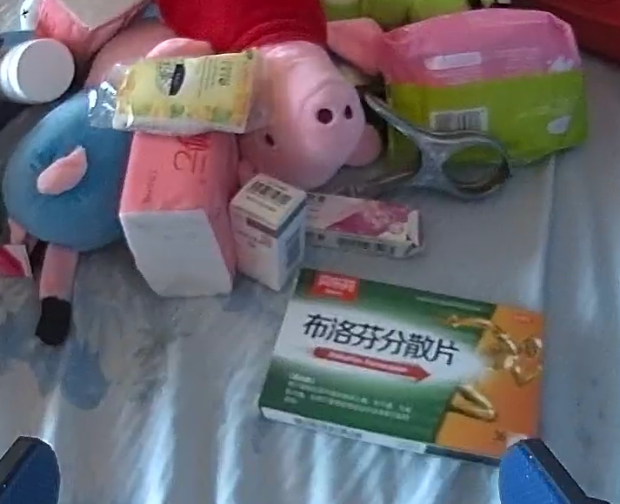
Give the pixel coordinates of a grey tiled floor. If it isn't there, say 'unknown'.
unknown

Could you work out the distance between the spot at x=10, y=258 and the spot at x=106, y=135 in centimetres? No need to be exact. Write numbers in words.
twelve centimetres

Find a green-orange medicine box and give the pixel. If it isn't there, say 'unknown'.
x=400, y=366

Checking: how far is the small white box at x=267, y=229 from my camera right now in centimetres? No need to be exact. Write numbers in words. If it isn't there, say 'unknown'.
twenty-seven centimetres

What's the depth to the spot at x=229, y=453 in centimetres? No need to be exact. Write numbers in words.
twenty-six centimetres

Any blue pig plush in view? Write 1 for yes and 0 for no.
1

